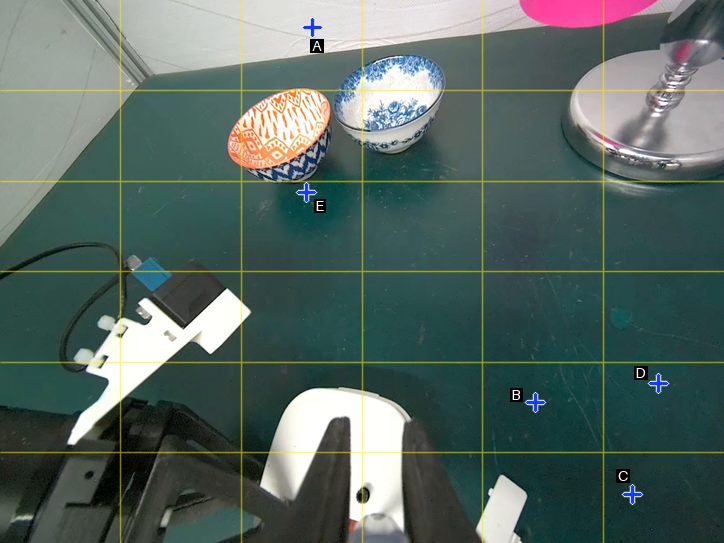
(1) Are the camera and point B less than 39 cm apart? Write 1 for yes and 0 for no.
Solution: 1
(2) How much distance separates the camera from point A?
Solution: 49.6 cm.
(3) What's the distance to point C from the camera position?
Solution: 17.7 cm.
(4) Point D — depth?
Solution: 20.0 cm.
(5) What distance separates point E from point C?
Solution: 35.5 cm.
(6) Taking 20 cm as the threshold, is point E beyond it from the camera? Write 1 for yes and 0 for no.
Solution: 1
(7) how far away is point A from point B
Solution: 57.7 cm.
